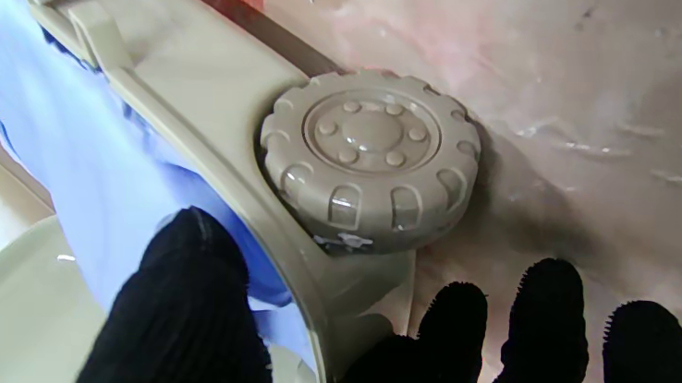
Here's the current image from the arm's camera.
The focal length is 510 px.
**Question:** Can you tell me which is farther away, the spot at pixel (589, 31) or the shirt at (80, 142)?
**Answer:** the shirt at (80, 142)

**Question:** The spot at pixel (311, 112) — depth in meters?
**Answer:** 0.120 m

**Question:** Which is more close to camera, the spot at pixel (528, 210) or the wheel at (371, 156)?
**Answer:** the wheel at (371, 156)

**Question:** Quick one: depth of the spot at pixel (499, 176) in meters?
**Answer:** 0.148 m

**Question:** What distance is the spot at pixel (402, 257) from the camera at in meters?
**Answer:** 0.120 m

**Question:** How far back from the lens is the spot at pixel (537, 292) in meters?
**Answer:** 0.122 m

